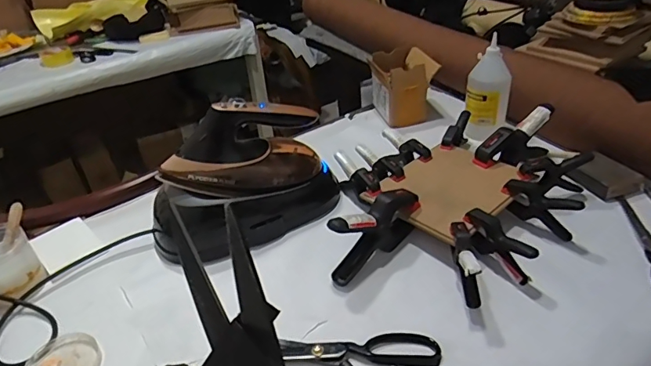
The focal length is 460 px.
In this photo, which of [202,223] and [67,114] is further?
[67,114]

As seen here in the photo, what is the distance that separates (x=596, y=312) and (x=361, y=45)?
1.07 meters

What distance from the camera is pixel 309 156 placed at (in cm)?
77.9

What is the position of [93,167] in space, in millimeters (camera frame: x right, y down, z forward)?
(-1015, -69, 2010)

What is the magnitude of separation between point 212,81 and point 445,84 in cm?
150.3

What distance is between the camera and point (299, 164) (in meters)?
0.75

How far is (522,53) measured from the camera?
38.86 inches

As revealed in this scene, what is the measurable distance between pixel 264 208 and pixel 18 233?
0.35m

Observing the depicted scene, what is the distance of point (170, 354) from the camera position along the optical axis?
1.831 ft

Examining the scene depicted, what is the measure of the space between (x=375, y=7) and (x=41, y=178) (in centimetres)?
155.6

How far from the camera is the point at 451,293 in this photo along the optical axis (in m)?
0.60

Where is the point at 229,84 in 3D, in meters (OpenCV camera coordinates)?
(-0.479, -0.494, 2.303)

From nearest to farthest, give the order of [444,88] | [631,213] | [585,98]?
[631,213]
[585,98]
[444,88]

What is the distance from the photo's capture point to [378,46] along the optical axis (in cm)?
137.0

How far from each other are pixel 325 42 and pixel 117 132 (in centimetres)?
114.5

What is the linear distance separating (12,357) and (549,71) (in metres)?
1.01

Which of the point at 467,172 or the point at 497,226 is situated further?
the point at 467,172

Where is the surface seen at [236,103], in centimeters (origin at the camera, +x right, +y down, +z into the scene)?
(-12.7, -11.5, 66.0)

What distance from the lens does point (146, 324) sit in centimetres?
59.5

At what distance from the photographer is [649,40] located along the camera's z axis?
3.241 ft

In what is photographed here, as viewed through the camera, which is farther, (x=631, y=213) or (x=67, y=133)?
(x=67, y=133)

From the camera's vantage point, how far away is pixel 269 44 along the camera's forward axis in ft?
7.03

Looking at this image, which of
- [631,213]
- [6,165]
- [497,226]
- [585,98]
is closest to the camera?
[497,226]
